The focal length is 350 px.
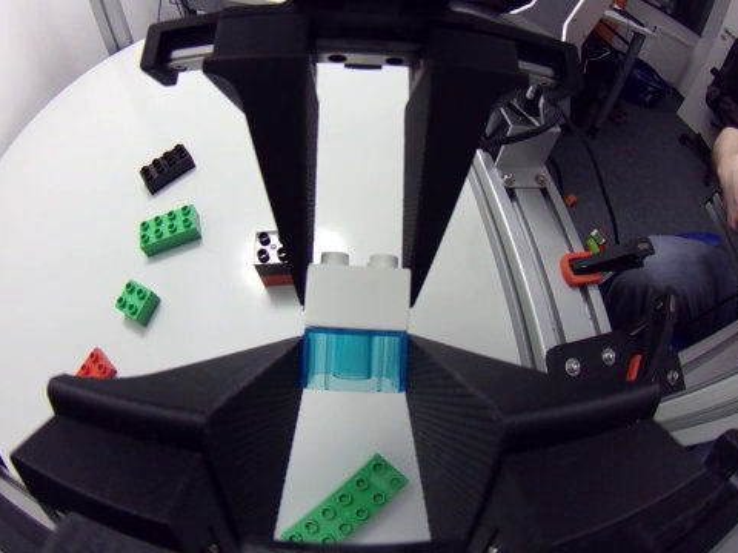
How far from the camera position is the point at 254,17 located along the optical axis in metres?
0.079

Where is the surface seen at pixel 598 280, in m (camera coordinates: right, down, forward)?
(0.199, 0.007, 0.256)

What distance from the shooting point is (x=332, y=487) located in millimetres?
224

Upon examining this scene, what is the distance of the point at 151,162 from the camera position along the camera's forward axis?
1.086 feet

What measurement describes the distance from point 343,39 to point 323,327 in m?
0.092

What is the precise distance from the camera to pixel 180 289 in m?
0.288

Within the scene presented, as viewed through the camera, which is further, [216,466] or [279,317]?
[279,317]

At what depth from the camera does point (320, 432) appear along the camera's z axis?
24.3cm

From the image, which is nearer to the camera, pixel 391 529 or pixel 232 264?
pixel 391 529

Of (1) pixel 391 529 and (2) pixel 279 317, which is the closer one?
(1) pixel 391 529

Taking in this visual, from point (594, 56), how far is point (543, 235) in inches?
54.96

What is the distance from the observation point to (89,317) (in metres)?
0.267

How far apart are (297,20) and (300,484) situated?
0.272 metres

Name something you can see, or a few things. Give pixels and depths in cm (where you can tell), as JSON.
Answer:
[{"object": "white brick", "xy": [355, 292], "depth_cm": 10.4}, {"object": "translucent blue brick", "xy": [354, 357], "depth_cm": 10.4}, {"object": "flat green brick", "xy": [343, 500], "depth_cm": 20.4}, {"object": "black-and-white brick", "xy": [272, 252]}]

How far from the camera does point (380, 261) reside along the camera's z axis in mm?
109

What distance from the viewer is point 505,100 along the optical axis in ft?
0.292

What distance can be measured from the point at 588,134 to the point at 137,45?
1987mm

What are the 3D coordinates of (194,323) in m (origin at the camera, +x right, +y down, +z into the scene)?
(-0.150, 0.043, 0.275)
